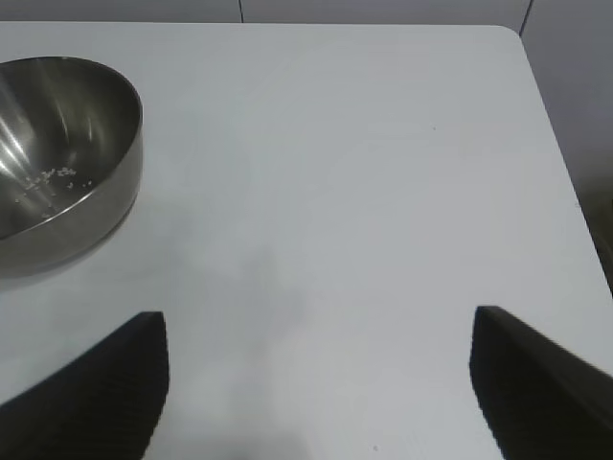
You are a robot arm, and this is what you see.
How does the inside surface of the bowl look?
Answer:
It is smooth and plain, with a few shiny reflections of light.
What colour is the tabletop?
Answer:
White or very pale grey
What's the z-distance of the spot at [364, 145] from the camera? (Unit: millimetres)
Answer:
501 mm.
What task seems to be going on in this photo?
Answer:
No clear task can be made out, as the gripper isn't holding anything and a bowl just sits on the table.
